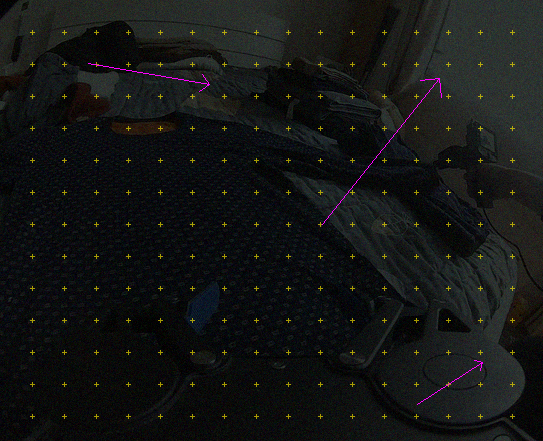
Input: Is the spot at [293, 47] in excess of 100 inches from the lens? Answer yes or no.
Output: no
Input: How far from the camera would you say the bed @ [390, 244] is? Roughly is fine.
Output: 15 inches
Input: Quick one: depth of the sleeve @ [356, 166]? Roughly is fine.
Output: 20 inches
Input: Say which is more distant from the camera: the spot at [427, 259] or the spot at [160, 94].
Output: the spot at [160, 94]
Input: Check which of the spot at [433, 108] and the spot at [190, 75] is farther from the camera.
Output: the spot at [433, 108]
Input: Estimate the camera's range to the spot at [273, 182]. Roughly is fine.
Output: 16 inches
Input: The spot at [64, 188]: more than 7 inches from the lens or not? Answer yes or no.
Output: yes
